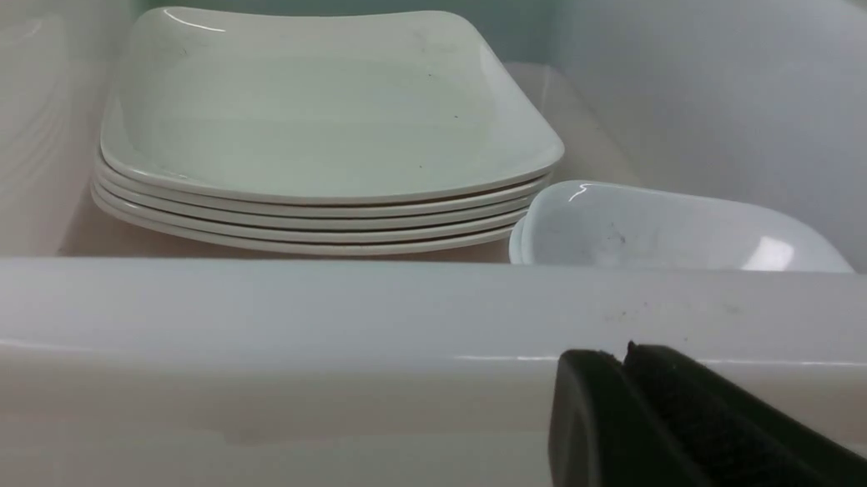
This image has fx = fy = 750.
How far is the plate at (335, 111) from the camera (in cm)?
41.0
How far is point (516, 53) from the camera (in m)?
0.623
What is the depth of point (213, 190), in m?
0.341
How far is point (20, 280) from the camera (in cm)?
15.5
